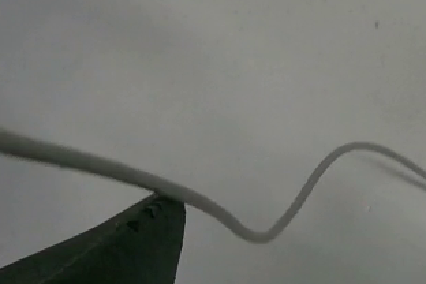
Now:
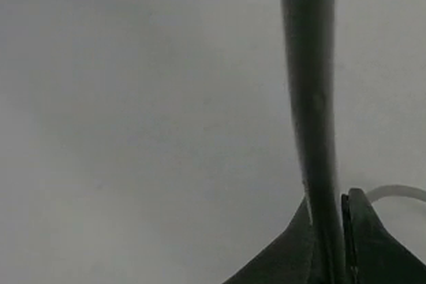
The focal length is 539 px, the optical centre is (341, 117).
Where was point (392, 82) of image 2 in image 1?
[203, 26]
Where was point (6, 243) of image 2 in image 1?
out of view
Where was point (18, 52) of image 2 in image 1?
out of view
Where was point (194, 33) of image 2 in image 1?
out of view
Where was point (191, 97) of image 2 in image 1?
[54, 48]
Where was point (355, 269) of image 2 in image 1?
on the gripper
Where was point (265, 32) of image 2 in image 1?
out of view
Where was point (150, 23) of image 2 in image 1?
out of view
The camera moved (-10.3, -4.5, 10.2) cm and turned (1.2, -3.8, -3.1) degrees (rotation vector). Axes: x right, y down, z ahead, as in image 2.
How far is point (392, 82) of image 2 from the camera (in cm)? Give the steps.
Same point in image 1: (203, 26)
Lens distortion: small
With the camera's turn undone = (203, 26) rotated by (-1.2, 3.8, 3.1) degrees = (246, 33)
Parallax in x = 246 - 392 = -146 px
Pixels from centre = 246 - 341 = -95 px
Depth = (focal length * move right - pixels from centre * move ahead) / parallax = (539 * (-10.3) - (-95) * 10.2) / (-146) = (-5551.7 - (-969)) / (-146) = -4582.7 / (-146) = 31.4 cm
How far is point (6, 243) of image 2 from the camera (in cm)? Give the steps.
Same point in image 1: out of view, so can't triangulate
Depth: about 32.7 cm
